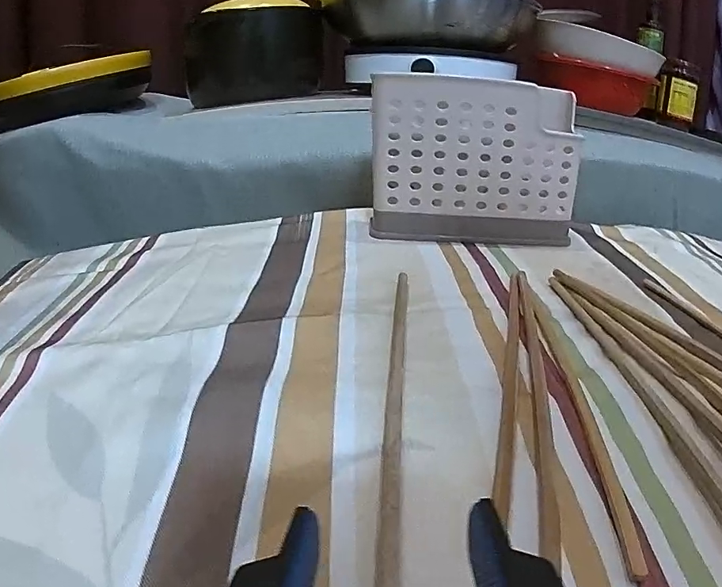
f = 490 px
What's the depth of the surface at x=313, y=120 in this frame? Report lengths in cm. Depth: 58.0 centimeters.
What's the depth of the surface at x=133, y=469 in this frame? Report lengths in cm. Depth: 17.2 centimeters.
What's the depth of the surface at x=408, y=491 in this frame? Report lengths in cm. Depth: 16.1 centimeters.
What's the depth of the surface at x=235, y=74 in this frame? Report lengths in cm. Depth: 63.2 centimeters.
